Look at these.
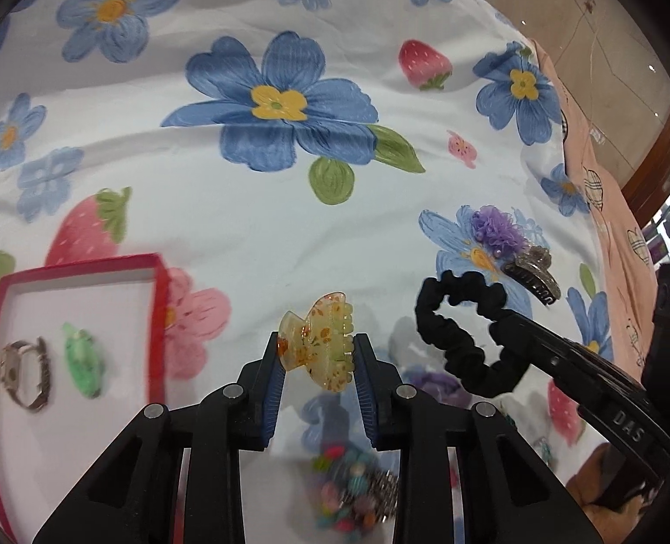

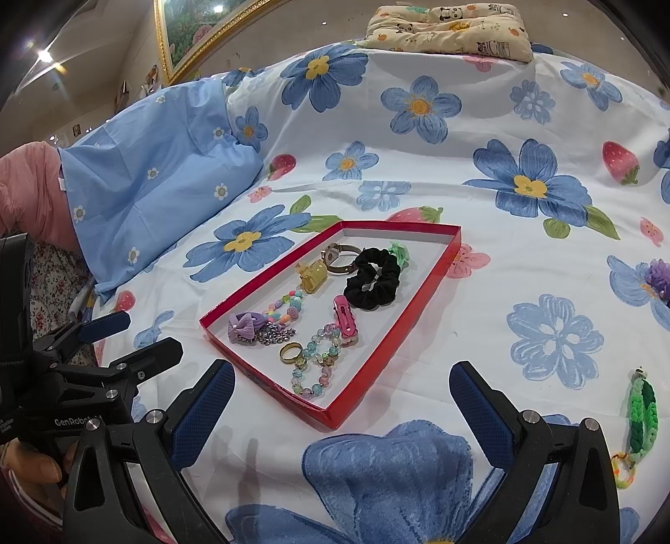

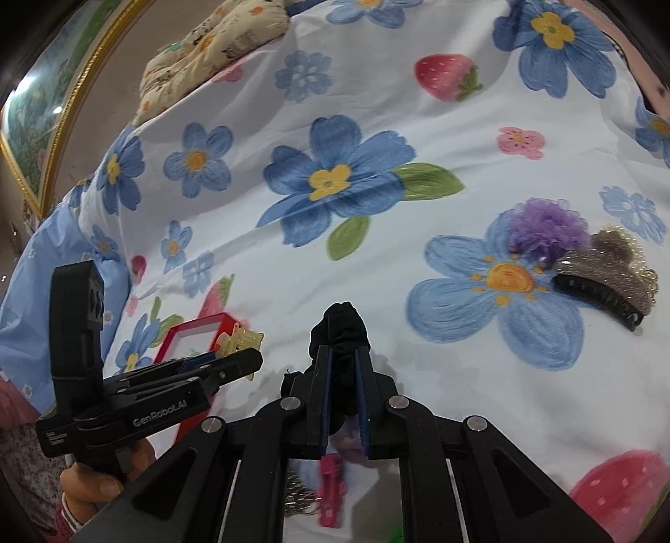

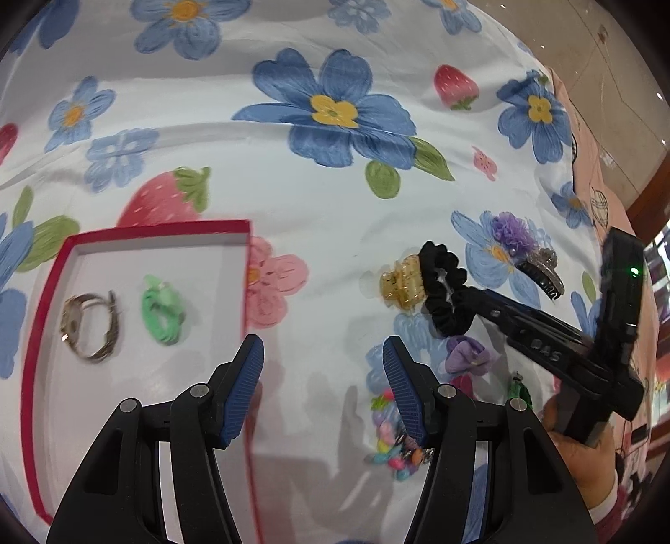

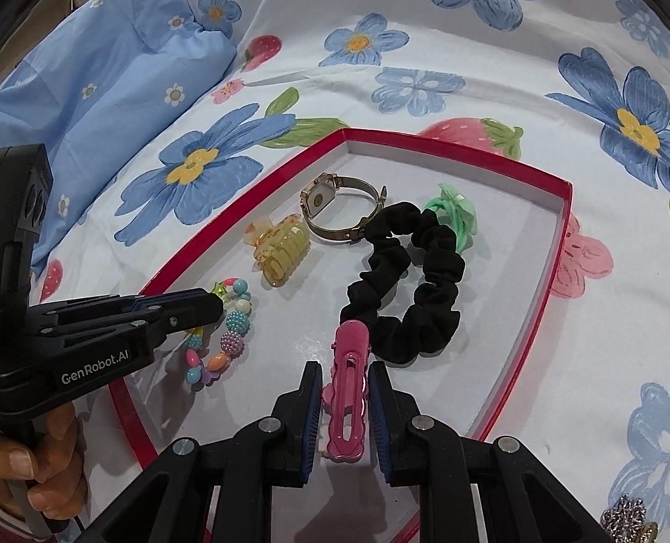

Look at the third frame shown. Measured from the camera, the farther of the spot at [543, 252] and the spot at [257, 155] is the spot at [257, 155].
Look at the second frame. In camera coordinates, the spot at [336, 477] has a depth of 11.6 cm.
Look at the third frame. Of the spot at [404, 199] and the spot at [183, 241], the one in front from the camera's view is the spot at [404, 199].
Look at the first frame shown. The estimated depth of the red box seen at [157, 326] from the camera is 13.6 cm.
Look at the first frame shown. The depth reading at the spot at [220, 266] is 18.5 cm.
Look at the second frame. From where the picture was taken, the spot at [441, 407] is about 15.7 cm away.
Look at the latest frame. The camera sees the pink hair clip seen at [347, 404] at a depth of 10.8 cm.
